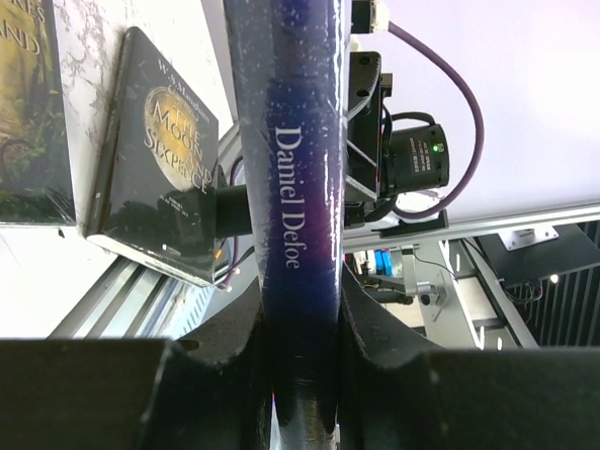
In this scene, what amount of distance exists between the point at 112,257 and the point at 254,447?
10.97 inches

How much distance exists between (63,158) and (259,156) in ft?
0.783

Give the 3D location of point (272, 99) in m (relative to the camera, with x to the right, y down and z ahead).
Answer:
(-0.004, -0.019, 0.061)

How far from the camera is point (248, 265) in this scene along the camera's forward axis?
651 mm

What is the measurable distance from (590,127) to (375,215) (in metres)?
0.576

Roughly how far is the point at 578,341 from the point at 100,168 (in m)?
4.544

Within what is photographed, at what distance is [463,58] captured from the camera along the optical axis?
2.183ft

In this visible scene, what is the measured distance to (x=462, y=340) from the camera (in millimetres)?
867

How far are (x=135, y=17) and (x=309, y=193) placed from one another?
42.9 centimetres

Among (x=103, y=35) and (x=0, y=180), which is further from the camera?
(x=103, y=35)

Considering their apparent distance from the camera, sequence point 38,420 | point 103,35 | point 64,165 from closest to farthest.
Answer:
point 38,420 < point 64,165 < point 103,35

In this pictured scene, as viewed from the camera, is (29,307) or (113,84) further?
(113,84)

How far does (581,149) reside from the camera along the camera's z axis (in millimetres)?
734

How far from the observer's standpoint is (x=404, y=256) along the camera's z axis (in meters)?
0.982

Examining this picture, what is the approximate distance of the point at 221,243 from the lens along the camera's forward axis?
0.541 m

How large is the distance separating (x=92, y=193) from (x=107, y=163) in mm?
26

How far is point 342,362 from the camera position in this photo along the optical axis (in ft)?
0.263

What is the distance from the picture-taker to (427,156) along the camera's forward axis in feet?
1.061

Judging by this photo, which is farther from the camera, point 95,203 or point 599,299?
point 599,299

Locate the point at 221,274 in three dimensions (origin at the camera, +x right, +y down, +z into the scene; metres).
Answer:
(-0.104, 0.065, 0.527)

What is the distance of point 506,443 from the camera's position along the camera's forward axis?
2.9 centimetres

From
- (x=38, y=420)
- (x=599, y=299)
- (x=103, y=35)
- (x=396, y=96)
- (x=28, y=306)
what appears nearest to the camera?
(x=38, y=420)

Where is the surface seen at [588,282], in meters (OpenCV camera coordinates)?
(2.603, 0.521, 3.487)
